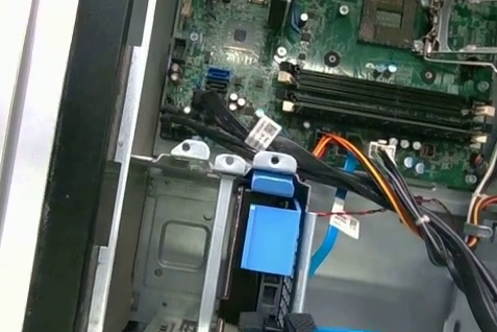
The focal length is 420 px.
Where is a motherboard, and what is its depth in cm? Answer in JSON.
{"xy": [354, 27], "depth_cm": 31.4}
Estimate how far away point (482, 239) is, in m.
0.287
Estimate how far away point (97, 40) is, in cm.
15.0
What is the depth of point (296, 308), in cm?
17.4
